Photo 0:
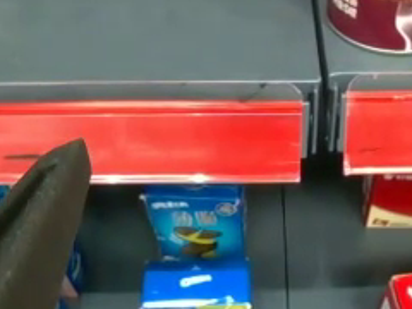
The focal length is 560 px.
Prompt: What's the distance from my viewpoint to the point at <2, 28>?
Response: 0.296 meters.

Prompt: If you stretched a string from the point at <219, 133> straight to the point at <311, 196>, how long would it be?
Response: 0.436 meters.

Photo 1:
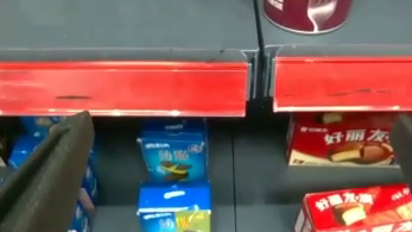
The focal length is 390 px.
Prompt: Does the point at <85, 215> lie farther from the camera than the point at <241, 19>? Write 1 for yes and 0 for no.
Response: 1

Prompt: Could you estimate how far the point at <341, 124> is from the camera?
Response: 0.598 meters.

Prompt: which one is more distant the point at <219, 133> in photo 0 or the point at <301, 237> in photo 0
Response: The point at <301, 237> in photo 0.

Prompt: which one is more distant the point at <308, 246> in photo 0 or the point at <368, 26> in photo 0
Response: The point at <308, 246> in photo 0.

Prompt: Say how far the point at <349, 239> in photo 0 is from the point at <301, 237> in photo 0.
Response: 0.056 meters.

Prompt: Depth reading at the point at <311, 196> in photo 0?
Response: 0.675 meters.

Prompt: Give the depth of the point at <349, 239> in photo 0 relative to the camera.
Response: 0.633 meters.

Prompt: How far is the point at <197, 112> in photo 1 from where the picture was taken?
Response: 0.290 meters.

